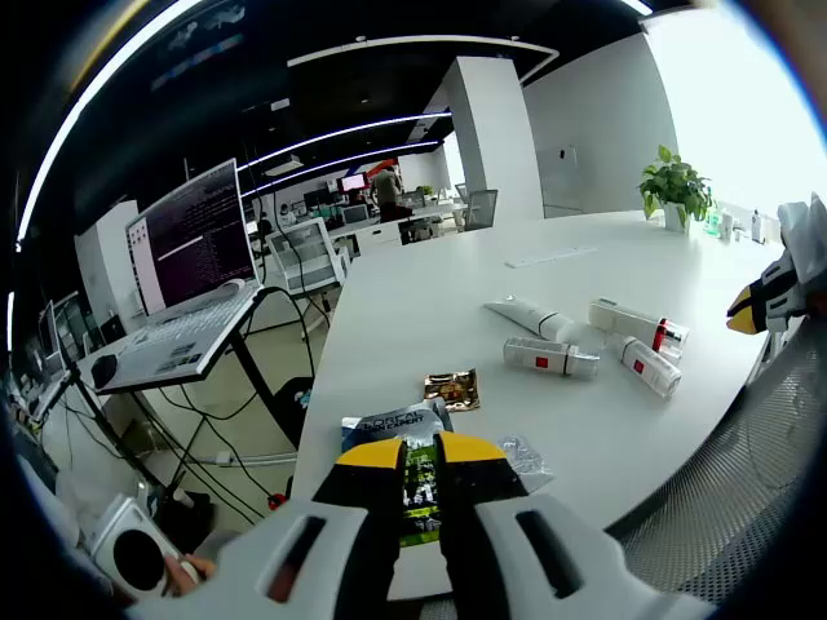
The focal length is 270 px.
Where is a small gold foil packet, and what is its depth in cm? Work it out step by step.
Location: (452, 388)
Opposite edges: (423, 395), (477, 389)
Size in the image = sqrt((477 - 423)^2 + (395 - 389)^2) = 54 px
Real size ≈ 6.4 cm
Depth = focal length * real size / size in the image = 270 * 6.4 / 54 = 32.0 cm
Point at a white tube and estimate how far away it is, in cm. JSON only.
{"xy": [529, 318], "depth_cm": 38.1}
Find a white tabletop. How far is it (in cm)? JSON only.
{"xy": [427, 323], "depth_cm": 47.7}
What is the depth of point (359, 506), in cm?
6.2
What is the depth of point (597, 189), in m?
2.530
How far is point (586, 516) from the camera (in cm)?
13.4
